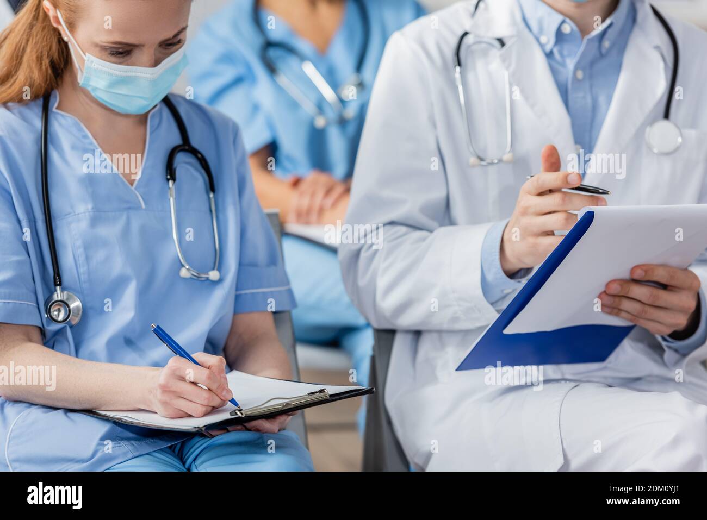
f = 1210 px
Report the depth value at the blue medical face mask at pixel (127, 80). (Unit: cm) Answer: 176.9 cm
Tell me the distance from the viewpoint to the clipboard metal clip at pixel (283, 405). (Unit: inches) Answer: 61.8 in
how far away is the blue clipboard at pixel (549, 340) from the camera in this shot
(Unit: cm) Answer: 180.3 cm
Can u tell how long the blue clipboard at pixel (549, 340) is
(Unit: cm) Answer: 29.8 cm
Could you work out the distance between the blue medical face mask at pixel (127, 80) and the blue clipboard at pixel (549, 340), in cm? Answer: 73.0 cm
